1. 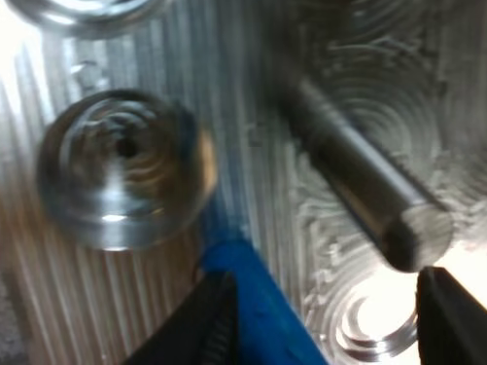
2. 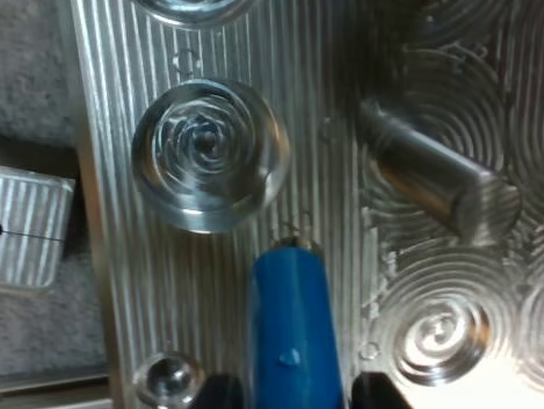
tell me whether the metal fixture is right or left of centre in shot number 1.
left

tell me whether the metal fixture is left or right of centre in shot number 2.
left

